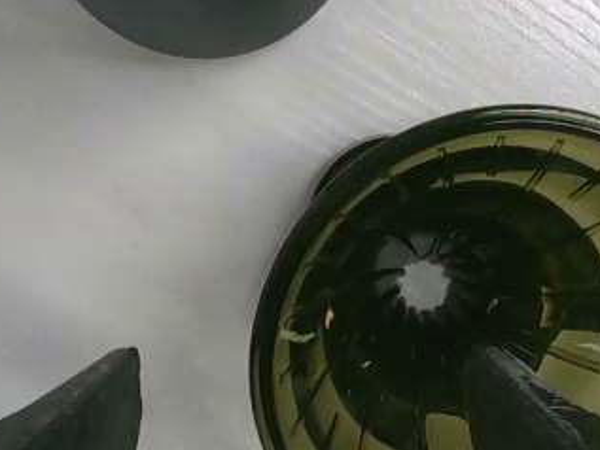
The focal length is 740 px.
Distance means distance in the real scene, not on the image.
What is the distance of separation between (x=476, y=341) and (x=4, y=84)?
153 millimetres

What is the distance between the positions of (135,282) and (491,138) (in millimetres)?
122

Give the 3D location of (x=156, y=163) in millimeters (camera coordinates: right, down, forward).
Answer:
(-43, -18, 221)

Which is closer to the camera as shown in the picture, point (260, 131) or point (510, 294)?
point (510, 294)

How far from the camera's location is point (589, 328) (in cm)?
18.6

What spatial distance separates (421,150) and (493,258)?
0.217ft

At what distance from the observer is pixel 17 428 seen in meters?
0.100

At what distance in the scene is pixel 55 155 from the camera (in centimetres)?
22.0

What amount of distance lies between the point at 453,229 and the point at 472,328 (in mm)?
30

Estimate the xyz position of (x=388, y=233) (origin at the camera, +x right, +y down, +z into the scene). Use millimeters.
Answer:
(24, 3, 198)

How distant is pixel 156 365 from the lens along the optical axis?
22.9 centimetres

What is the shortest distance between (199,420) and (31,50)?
122 millimetres

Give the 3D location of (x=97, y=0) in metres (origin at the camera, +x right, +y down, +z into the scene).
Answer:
(-0.056, -0.062, 0.210)

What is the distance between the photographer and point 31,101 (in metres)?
0.218

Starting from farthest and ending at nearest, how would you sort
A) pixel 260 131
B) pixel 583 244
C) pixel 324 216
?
pixel 260 131 → pixel 583 244 → pixel 324 216

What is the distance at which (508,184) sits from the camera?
0.173 meters

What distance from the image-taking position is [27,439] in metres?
0.095

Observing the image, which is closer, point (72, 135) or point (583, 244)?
point (583, 244)

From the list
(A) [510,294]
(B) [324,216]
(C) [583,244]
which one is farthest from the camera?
(A) [510,294]

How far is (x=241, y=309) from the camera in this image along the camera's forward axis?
8.99 inches

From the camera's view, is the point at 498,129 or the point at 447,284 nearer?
the point at 498,129

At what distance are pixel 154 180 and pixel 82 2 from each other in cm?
5.3

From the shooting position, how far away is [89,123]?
219 mm
